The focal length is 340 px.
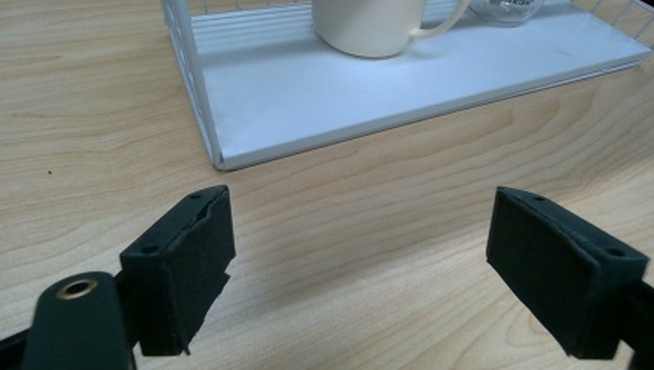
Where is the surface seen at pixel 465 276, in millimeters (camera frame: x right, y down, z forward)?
(71, 47, 172)

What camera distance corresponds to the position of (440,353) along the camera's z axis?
0.489 feet

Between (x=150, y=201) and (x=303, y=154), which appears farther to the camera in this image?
(x=303, y=154)

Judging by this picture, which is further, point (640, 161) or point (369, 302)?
point (640, 161)

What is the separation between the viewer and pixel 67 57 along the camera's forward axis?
24.0 centimetres

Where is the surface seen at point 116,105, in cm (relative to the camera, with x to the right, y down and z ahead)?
(-13.8, -5.2, 21.7)

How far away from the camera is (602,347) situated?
65 mm

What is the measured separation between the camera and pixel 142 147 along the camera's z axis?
19.9cm

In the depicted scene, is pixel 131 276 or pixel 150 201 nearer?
pixel 131 276

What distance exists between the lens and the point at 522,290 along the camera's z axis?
0.082m

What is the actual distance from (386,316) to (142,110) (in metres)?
0.195

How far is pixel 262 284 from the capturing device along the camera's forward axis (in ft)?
0.523

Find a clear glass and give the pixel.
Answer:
(506,6)

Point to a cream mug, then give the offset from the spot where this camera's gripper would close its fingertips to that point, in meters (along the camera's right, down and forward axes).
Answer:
[370,26], offset (0.021, -0.117, 0.116)

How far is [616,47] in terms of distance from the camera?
11.93 inches

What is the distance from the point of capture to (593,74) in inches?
11.56

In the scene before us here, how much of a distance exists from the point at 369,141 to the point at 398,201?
0.049 metres

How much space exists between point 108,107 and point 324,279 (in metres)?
0.179

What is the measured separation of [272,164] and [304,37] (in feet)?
0.389
